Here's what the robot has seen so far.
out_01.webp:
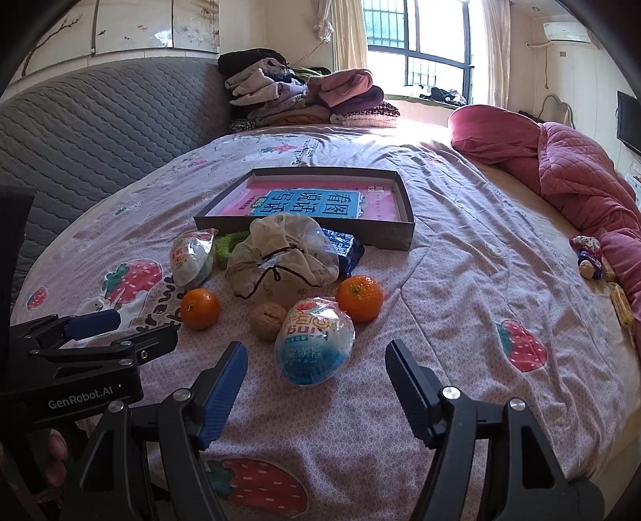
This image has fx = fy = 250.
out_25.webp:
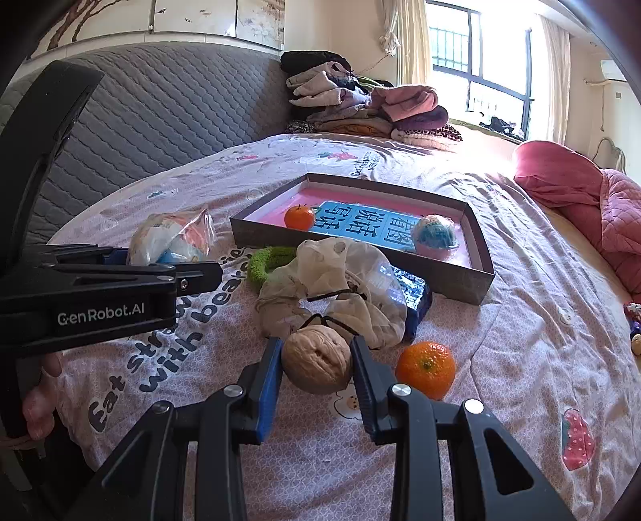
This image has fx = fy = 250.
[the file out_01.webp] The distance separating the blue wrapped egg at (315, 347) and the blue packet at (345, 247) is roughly 13.1cm.
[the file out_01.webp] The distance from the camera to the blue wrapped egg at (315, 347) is 14.4cm.
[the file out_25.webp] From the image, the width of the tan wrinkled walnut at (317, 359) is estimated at 3.0cm.
